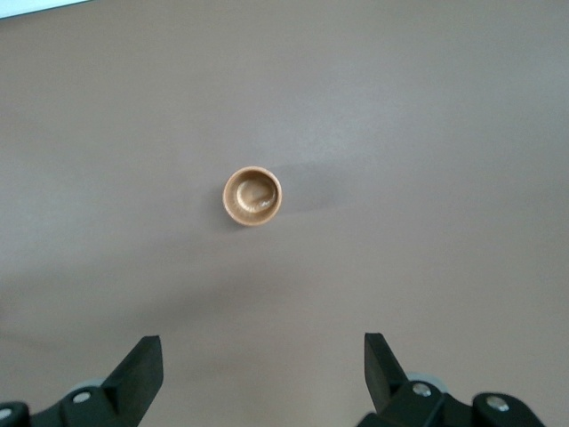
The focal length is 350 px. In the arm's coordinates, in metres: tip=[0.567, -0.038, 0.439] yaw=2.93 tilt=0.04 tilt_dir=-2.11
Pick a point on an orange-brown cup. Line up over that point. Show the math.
Orange-brown cup: at (252, 191)
Where the gripper would land: (275, 228)
Gap right in the picture: about -0.038 m
Gap up in the picture: about 0.066 m
Picture right, in the arm's axes = (cos(yaw), sin(yaw)) = (cos(2.93), sin(2.93)) = (-0.978, 0.210)
Picture up, in the arm's axes = (-sin(yaw), cos(yaw)) = (-0.210, -0.978)
Move = gap right * picture right + gap up * picture up = -0.038 * (-0.978, 0.210) + 0.066 * (-0.210, -0.978) = (0.023, -0.073) m
Target = tip + move = (0.567, -0.038) + (0.023, -0.073) = (0.590, -0.111) m
Distance to move = sqrt(0.023^2 + (-0.073)^2) = 0.077 m
Already lined up (within 0.02 m)? 0.077 >= 0.02, so no
